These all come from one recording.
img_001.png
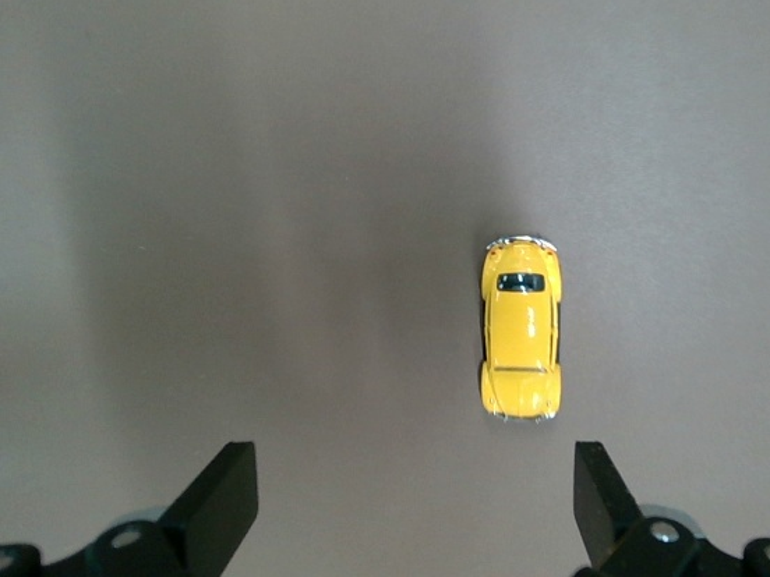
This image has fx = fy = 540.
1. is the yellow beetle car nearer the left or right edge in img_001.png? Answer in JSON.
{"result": "right"}
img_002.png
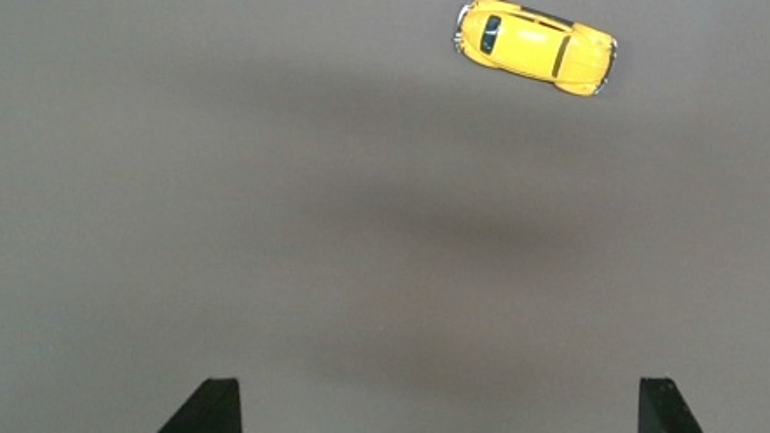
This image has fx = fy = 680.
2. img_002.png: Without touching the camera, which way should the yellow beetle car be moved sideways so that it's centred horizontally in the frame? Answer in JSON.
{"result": "left"}
